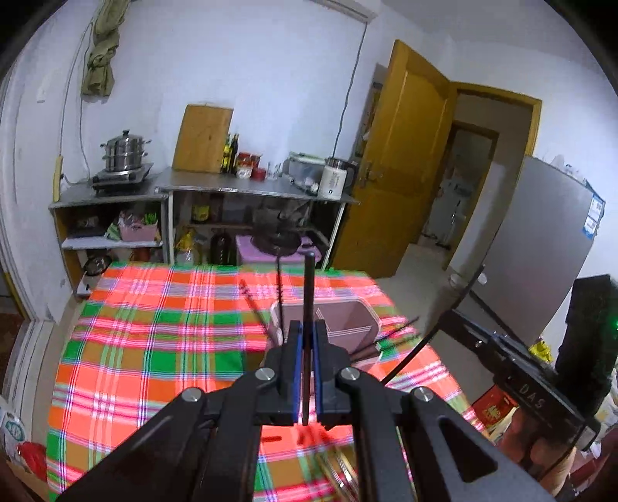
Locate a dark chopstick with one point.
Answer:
(309, 286)

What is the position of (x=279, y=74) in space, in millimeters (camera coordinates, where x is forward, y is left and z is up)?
(1198, 175, 1268)

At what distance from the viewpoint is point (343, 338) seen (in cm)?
31.7

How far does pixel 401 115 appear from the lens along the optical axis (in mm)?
1304

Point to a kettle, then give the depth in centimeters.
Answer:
(336,178), 131.3 centimeters

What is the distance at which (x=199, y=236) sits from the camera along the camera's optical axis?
1555mm

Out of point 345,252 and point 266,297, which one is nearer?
point 266,297

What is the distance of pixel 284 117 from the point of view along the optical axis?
1.394 metres

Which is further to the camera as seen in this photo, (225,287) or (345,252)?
(345,252)

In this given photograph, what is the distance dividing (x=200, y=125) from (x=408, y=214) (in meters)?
1.729

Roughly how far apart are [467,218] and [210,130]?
296.2 centimetres

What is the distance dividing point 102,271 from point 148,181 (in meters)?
0.625

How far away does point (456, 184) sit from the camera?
3170 millimetres

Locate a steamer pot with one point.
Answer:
[123, 153]

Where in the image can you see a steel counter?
(255,189)

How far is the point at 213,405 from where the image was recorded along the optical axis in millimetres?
61

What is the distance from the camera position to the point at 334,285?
0.638 m

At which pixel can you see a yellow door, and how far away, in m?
(401,162), 1.535 m

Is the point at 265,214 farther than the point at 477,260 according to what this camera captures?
No

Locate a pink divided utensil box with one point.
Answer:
[347,324]

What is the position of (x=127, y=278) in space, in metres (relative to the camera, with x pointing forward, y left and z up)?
(0.445, 0.419, -0.032)

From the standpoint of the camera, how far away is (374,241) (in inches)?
73.23

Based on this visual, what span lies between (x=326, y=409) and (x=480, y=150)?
3.795 m
